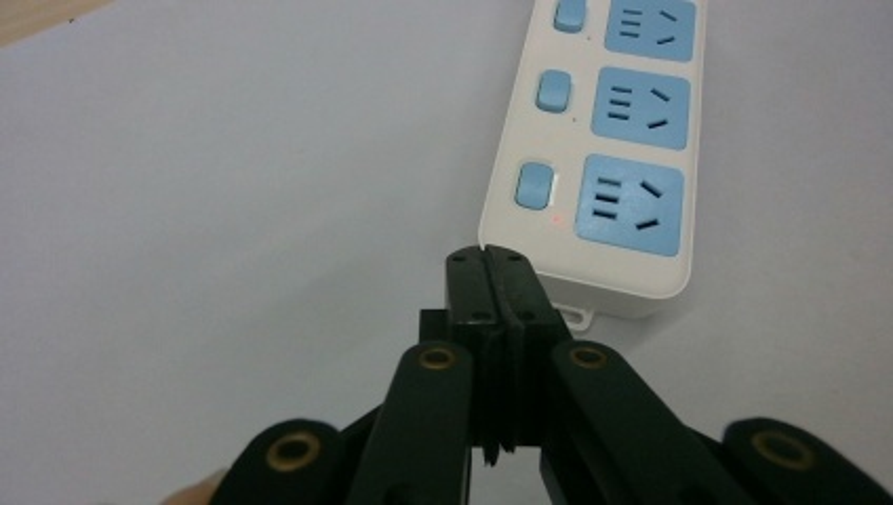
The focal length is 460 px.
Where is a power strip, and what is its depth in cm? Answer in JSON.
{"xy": [590, 194], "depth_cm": 15.8}
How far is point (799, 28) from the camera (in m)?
0.224
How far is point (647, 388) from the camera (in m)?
0.065
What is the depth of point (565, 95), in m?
0.173
